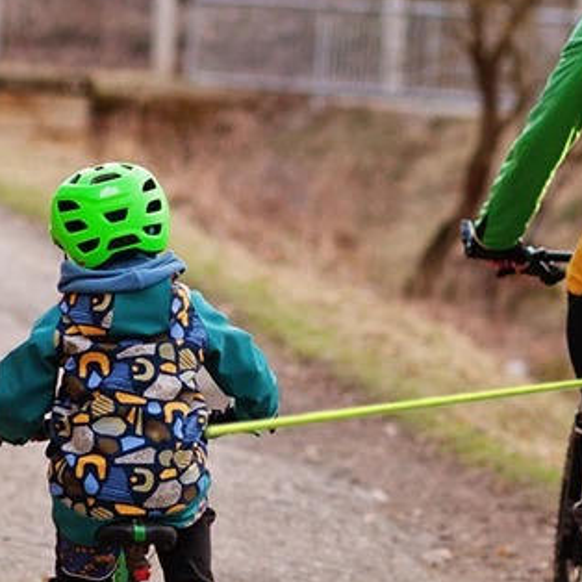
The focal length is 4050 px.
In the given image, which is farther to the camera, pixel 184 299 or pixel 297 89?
pixel 297 89

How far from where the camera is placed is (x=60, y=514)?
26.1ft

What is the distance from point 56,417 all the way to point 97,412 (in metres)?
0.15

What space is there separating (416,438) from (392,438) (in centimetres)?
12

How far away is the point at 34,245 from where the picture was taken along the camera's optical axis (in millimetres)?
26957

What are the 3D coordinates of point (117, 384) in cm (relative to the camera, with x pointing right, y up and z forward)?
(-33, -18, 776)

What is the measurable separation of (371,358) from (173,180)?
14828mm

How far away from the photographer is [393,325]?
998 inches

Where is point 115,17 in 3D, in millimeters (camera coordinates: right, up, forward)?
(-2291, 3576, 53046)

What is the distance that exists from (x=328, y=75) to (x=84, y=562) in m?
41.3

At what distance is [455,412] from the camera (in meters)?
20.1

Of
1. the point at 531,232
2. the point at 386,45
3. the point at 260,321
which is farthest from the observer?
the point at 386,45

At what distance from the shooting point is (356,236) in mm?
40210

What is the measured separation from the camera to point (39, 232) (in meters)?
28.4

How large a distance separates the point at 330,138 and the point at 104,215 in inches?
1565

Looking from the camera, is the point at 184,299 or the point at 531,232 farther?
the point at 531,232

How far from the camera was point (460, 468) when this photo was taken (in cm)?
1792

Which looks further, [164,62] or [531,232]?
[164,62]

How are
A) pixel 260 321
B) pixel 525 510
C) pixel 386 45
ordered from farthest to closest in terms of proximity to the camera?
pixel 386 45, pixel 260 321, pixel 525 510

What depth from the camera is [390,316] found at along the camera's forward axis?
26262mm

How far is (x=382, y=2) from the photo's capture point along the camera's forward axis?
47328mm

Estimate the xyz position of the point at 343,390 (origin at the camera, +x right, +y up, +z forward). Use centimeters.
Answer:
(27, -51, 2071)

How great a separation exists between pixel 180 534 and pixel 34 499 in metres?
6.44
